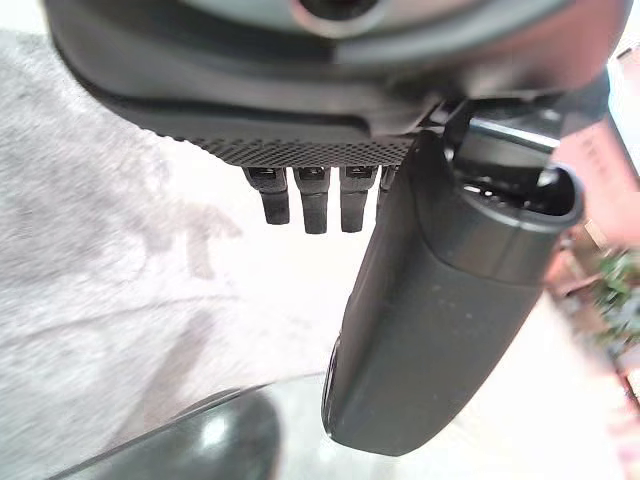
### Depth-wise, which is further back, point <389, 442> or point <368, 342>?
point <389, 442>

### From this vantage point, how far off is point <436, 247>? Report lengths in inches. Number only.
1.9

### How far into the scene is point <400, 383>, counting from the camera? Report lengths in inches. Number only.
2.7

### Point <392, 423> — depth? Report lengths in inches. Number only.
3.1

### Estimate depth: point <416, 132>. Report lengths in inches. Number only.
2.5

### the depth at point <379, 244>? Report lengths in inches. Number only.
2.5

